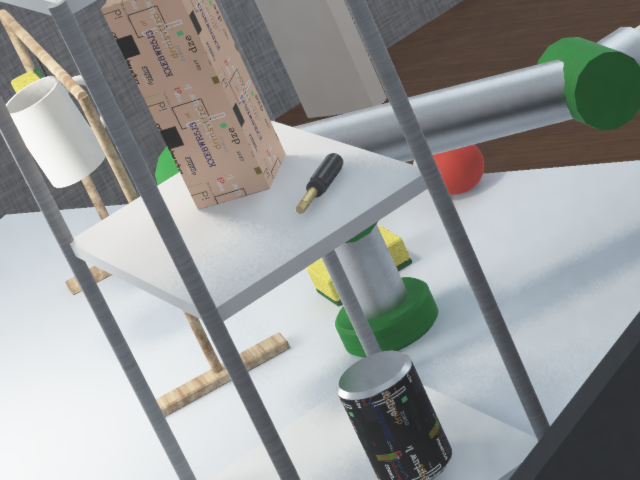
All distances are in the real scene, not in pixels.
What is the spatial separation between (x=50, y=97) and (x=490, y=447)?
26.94 inches

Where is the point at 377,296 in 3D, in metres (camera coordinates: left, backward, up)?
(-0.059, -2.454, -0.058)

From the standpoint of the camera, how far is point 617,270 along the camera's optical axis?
241.8cm

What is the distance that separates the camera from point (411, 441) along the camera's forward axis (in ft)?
7.058

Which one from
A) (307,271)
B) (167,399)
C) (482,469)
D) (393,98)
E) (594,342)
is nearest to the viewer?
(393,98)

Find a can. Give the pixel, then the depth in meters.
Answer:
[394,417], 2.139 meters

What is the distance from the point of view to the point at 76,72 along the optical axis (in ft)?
16.946

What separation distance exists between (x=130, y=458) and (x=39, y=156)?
1.163 ft

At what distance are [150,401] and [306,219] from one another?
33.9cm

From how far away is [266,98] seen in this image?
5401mm

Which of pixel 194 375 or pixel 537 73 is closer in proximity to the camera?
pixel 537 73

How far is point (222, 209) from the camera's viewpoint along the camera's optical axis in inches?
84.48

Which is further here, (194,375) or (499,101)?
(194,375)

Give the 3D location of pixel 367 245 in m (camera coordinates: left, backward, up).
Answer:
(-0.049, -2.435, -0.006)

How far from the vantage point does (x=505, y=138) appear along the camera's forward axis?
478.9 centimetres

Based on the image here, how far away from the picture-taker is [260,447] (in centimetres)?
236.4

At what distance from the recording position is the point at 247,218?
2.103m

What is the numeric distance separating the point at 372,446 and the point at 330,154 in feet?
0.890
